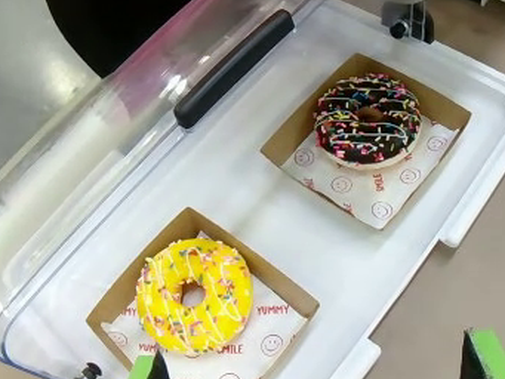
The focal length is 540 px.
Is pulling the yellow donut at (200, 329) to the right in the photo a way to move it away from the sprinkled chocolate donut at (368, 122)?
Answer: no
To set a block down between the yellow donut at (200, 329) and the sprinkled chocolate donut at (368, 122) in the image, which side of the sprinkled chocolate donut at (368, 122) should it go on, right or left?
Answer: left
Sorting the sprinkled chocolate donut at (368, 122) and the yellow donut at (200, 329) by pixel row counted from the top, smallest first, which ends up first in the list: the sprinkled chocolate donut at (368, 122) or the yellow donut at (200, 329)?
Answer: the sprinkled chocolate donut
